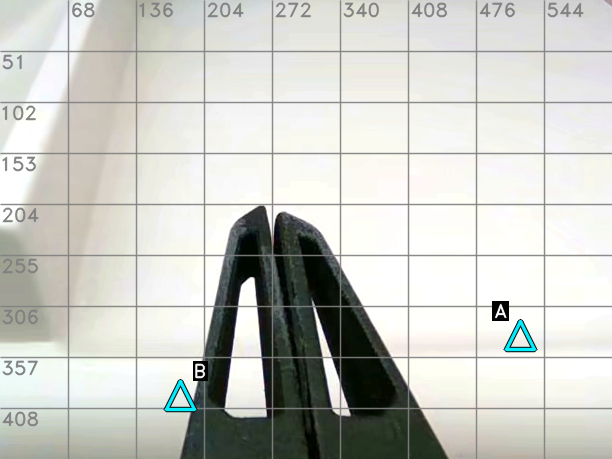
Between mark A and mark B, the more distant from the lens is mark A.
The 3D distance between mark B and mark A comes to 14 centimeters.
